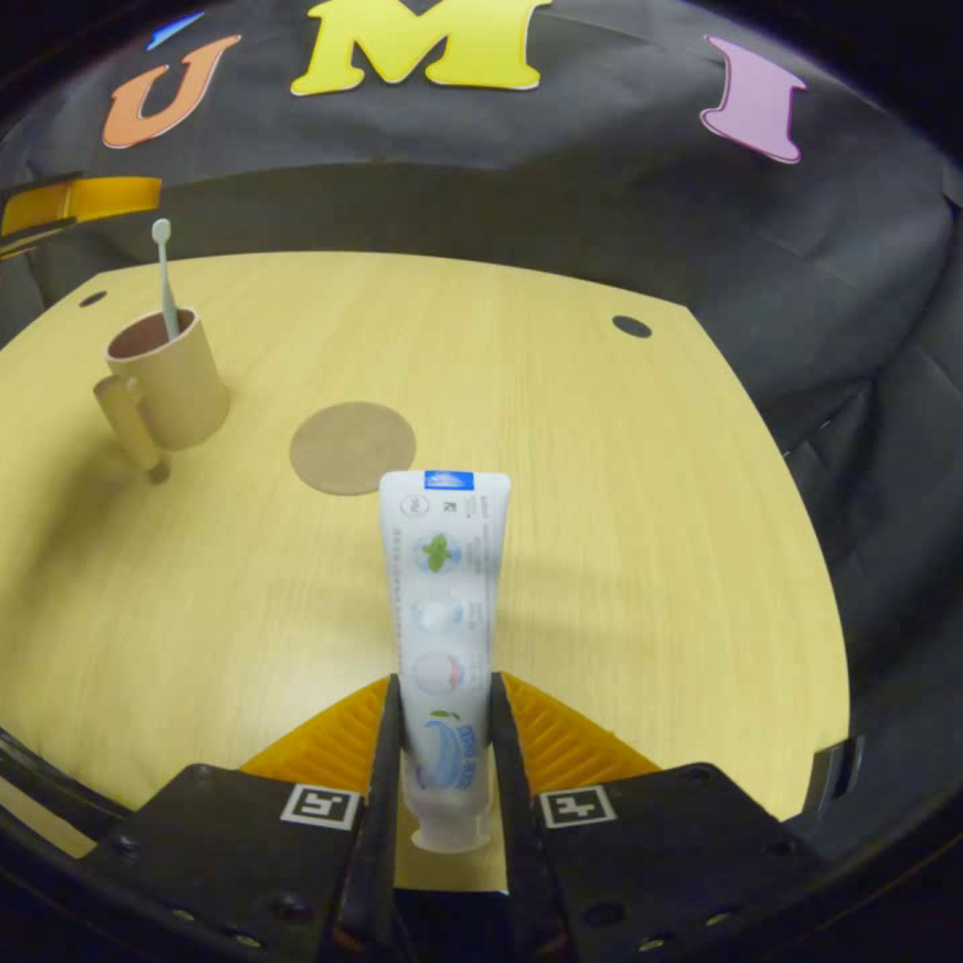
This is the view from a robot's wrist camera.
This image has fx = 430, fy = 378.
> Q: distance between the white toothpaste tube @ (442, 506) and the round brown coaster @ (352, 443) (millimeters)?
210 mm.
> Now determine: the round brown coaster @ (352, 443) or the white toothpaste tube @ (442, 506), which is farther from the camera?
The round brown coaster.
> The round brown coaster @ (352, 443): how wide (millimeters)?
94 mm.
